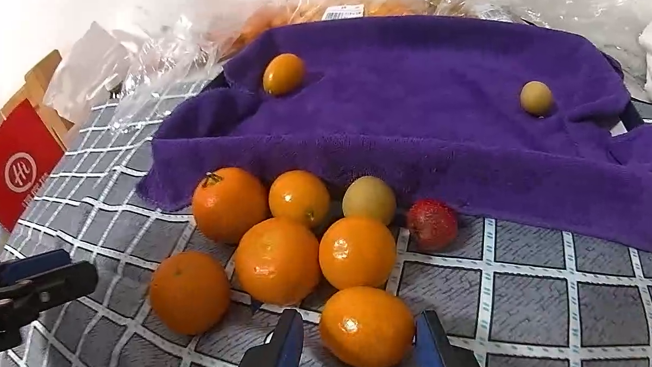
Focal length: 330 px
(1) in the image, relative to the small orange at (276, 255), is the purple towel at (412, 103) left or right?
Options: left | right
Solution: right
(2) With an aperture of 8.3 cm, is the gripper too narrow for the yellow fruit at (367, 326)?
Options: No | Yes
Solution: No
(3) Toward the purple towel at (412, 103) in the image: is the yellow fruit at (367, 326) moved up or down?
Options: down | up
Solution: up
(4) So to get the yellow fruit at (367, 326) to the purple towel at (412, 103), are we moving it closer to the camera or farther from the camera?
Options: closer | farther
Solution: farther
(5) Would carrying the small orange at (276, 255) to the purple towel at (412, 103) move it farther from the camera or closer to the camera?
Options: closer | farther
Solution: farther
